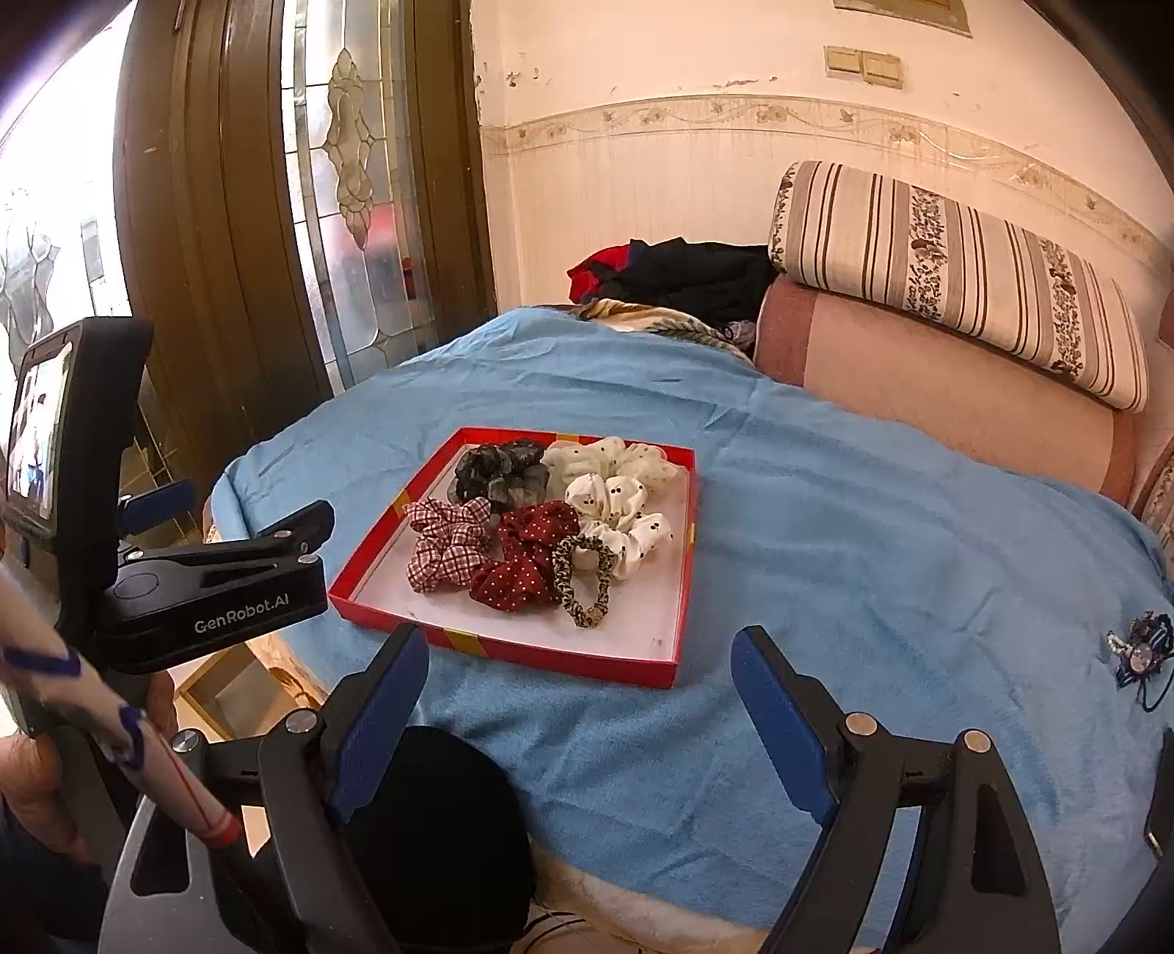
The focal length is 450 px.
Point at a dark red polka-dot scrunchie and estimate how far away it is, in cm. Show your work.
Position in the image: (511, 581)
Edges: (504, 612), (543, 504)
Size in the image = √((543 − 504)² + (612 − 504)²) = 115 px
True size ≈ 8.9 cm
Depth = focal length × true size ÷ size in the image = 450 × 8.9 ÷ 115 = 34.8 cm
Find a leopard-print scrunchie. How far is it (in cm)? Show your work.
Position in the image: (585, 617)
Edges: (573, 620), (587, 536)
Size in the image = √((587 − 573)² + (620 − 536)²) = 85 px
True size ≈ 6.3 cm
Depth = focal length × true size ÷ size in the image = 450 × 6.3 ÷ 85 = 33.4 cm
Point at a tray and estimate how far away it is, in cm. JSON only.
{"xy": [633, 643], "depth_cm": 30.4}
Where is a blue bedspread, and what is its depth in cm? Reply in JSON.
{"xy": [947, 591], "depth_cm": 31.3}
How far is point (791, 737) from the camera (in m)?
0.08
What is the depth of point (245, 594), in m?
0.11
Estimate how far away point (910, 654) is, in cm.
27.1
